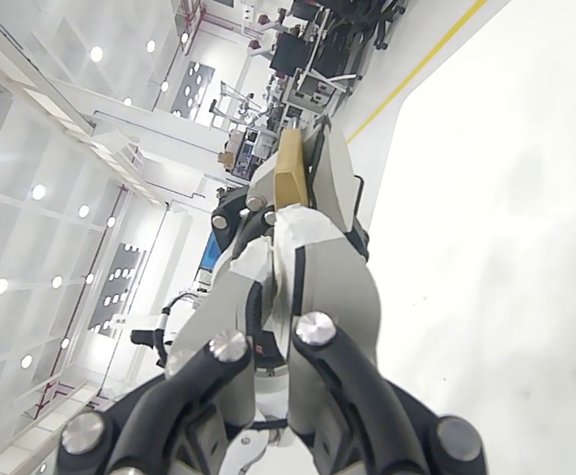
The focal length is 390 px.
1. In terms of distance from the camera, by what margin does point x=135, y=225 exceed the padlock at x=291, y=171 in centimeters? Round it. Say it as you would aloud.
Seven hundred five centimetres.
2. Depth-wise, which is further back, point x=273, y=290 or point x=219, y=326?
Point x=273, y=290.
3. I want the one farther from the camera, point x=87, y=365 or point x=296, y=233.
Point x=87, y=365.
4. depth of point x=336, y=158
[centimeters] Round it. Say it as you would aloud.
Twenty-one centimetres.
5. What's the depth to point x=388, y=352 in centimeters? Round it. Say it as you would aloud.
Forty-eight centimetres.
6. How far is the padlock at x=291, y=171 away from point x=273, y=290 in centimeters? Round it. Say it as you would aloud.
Eight centimetres.
